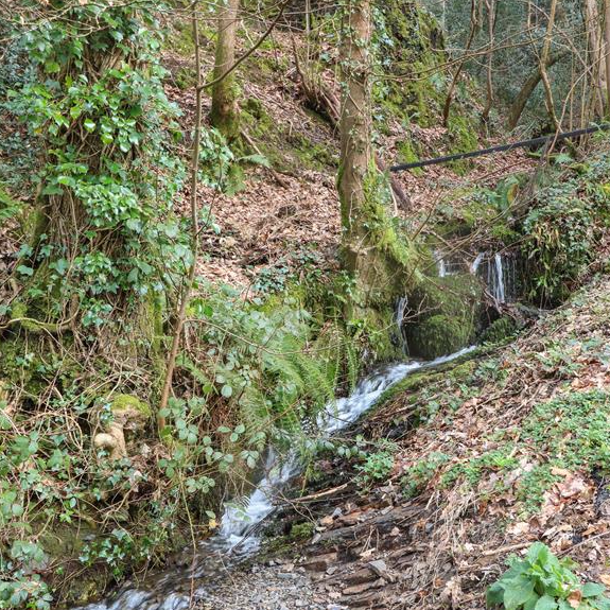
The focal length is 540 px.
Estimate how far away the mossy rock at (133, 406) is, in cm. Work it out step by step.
Edge pixels: (110, 407), (151, 410)
True size ≈ 35.6 cm
Size in the image = √((151 - 110)² + (410 - 407)²) = 41 px
Depth = focal length · true size / size in the image = 540 · 35.6 / 41 = 468.9 cm
